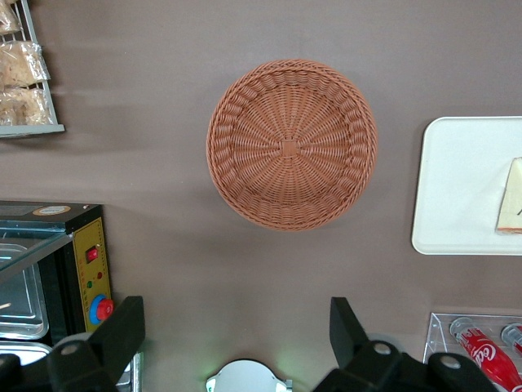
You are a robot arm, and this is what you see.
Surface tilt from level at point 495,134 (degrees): 0
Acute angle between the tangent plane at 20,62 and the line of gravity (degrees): 86
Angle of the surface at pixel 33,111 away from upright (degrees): 80
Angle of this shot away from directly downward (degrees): 15
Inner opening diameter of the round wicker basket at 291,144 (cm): 27.4
